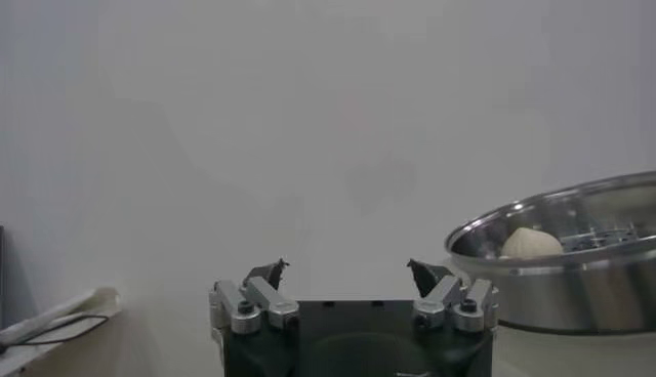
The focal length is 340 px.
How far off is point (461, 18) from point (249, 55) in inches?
17.56

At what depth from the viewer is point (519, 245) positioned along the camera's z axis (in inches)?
17.37

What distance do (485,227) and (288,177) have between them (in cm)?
38.8

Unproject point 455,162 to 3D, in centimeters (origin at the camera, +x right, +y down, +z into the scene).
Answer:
(25.8, -6.1, 69.7)

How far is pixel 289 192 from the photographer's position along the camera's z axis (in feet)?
2.319

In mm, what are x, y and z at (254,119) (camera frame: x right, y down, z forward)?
(-159, -151, 701)

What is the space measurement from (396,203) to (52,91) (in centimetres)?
76.0

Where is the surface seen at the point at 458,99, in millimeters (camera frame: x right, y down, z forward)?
(264, -190, 695)

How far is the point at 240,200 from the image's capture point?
0.709 meters

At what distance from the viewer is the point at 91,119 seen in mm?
705

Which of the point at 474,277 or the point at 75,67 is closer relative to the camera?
the point at 474,277

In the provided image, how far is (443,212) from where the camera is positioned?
70.0 cm

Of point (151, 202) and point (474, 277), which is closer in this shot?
point (474, 277)

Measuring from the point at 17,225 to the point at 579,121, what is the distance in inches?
47.92

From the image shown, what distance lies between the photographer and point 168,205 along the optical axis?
2.338 feet

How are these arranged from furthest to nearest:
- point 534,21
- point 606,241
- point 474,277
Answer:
point 534,21 → point 606,241 → point 474,277

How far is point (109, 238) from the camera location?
0.719 m

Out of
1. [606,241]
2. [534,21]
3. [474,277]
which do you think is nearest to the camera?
[474,277]

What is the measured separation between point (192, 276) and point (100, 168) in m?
0.300

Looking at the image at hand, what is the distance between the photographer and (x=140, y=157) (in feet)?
2.324

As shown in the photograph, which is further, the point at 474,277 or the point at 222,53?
the point at 222,53

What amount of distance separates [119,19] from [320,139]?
486 mm

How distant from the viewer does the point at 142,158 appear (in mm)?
708
